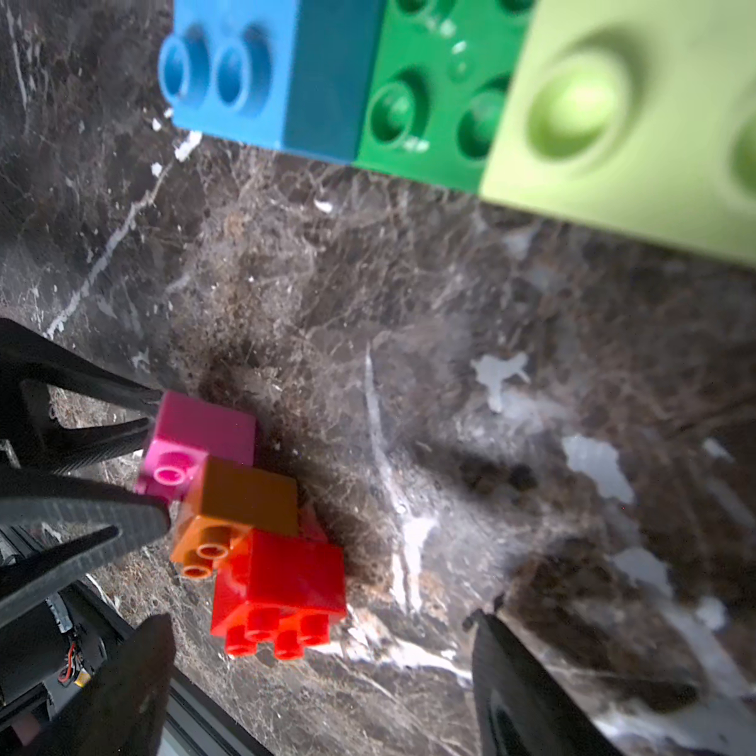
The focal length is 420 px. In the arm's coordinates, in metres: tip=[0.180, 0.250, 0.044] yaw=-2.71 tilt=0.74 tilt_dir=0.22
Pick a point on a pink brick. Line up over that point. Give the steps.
Pink brick: pixel (200, 429)
Where the gripper would land: (403, 550)
Offset right in the image ≈ -0.062 m
Offset up in the image ≈ 0.023 m
Image right, in the arm's axes = (cos(yaw), sin(yaw)) = (cos(-2.71), sin(-2.71)) = (-0.908, -0.418)
Image up, in the arm's axes = (-sin(yaw), cos(yaw)) = (0.418, -0.908)
Move = offset right × image right + offset up × image up = -0.062 × (-0.908, -0.418) + 0.023 × (0.418, -0.908) = (0.066, 0.005) m
Goal = tip + move = (0.180, 0.250) + (0.066, 0.005) = (0.246, 0.255) m
Distance to move = √(0.066² + 0.005²) = 0.066 m
Lined up before moving (within 0.02 m)? 0.066 ≥ 0.02, so no
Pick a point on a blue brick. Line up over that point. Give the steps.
Blue brick: pixel (267, 67)
Where the gripper would land: (403, 550)
Offset right in the image ≈ -0.006 m
Offset up in the image ≈ 0.100 m
Image right, in the arm's axes = (cos(yaw), sin(yaw)) = (cos(-2.71), sin(-2.71)) = (-0.908, -0.418)
Image up, in the arm's axes = (-sin(yaw), cos(yaw)) = (0.418, -0.908)
Move = offset right × image right + offset up × image up = -0.006 × (-0.908, -0.418) + 0.100 × (0.418, -0.908) = (0.047, -0.088) m
Goal = tip + move = (0.180, 0.250) + (0.047, -0.088) = (0.227, 0.162) m
Distance to move = √(0.047² + (-0.088)²) = 0.100 m
Lined up before moving (within 0.02 m)? 0.100 ≥ 0.02, so no
